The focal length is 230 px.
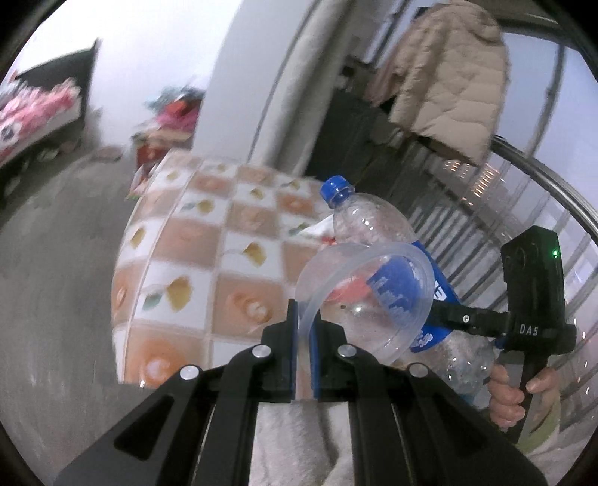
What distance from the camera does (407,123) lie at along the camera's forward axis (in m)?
0.886

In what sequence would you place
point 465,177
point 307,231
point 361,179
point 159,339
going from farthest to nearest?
point 361,179 → point 465,177 → point 307,231 → point 159,339

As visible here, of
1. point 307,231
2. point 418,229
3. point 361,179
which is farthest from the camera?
point 361,179

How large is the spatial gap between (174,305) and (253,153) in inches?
36.54

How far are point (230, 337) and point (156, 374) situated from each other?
9.7 centimetres

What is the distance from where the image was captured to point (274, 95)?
83.0 cm

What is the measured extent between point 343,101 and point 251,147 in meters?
0.504

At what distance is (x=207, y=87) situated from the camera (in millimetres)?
772

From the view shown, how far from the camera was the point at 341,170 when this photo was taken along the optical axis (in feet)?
3.920

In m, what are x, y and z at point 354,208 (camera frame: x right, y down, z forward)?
(0.049, -0.037, 0.197)

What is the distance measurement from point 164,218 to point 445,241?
56.23 inches

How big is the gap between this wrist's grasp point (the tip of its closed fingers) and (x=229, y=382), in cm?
7.4

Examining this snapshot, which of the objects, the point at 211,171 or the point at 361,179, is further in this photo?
the point at 361,179

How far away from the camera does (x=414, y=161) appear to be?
154.7 cm

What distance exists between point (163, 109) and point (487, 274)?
1995 millimetres

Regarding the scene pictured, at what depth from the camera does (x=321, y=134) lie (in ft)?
3.373

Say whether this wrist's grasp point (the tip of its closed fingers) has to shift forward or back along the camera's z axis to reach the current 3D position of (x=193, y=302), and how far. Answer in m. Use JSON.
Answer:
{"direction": "forward", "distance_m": 0.120}

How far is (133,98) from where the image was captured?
1.046 meters

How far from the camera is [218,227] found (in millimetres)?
366

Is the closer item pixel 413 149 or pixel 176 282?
pixel 176 282

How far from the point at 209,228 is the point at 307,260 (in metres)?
0.172

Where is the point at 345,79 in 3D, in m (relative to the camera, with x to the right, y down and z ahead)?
(0.332, -1.219, 1.267)

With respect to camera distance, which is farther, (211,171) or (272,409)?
(211,171)

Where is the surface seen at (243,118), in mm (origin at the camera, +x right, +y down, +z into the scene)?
(-252, -602, 898)

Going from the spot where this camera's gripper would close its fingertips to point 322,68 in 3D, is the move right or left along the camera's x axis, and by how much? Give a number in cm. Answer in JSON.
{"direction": "right", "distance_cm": 10.5}

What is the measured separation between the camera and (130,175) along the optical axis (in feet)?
3.677

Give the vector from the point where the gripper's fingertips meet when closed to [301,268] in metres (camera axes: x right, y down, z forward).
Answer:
(0.005, -0.006, 0.238)
